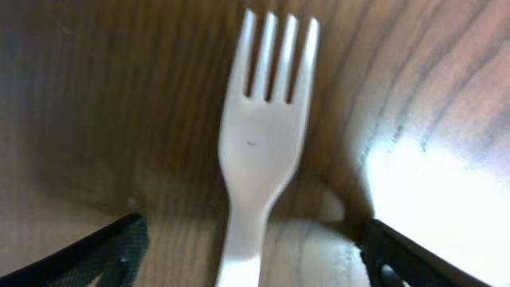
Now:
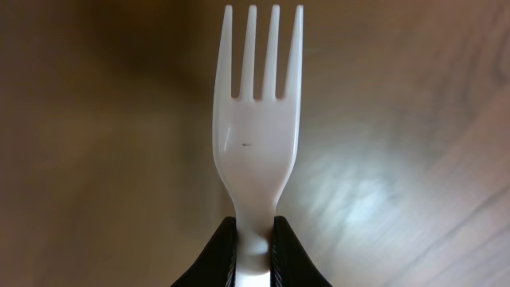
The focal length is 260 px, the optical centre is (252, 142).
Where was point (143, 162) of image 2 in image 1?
out of view
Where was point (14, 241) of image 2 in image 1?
out of view
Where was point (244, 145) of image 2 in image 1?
moved
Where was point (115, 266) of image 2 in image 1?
out of view
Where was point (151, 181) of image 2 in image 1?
out of view
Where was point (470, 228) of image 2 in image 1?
out of view
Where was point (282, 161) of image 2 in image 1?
moved
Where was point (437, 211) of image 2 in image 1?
out of view
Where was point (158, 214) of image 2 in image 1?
out of view
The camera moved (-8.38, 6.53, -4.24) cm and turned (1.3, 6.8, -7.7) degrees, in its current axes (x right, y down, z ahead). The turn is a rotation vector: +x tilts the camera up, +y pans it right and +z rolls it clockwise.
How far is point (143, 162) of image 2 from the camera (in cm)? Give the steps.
Match in image 1: out of view, so can't triangulate
Estimated depth ≈ 15.3 cm
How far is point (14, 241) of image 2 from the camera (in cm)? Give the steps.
Match in image 1: out of view, so can't triangulate
Estimated depth ≈ 17.0 cm
